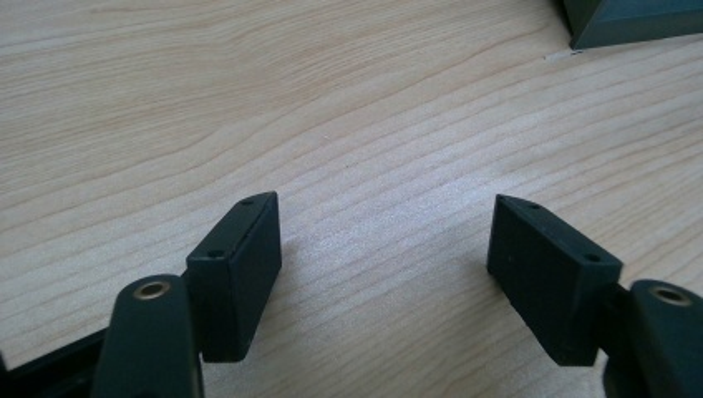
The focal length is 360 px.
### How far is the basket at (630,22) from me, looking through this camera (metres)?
0.152m.

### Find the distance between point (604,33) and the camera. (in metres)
0.155m.

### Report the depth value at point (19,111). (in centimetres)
13.9cm.

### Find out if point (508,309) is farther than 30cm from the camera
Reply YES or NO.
NO.

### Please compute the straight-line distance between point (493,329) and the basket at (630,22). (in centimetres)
14.5cm.

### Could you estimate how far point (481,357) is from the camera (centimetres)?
10.0cm.

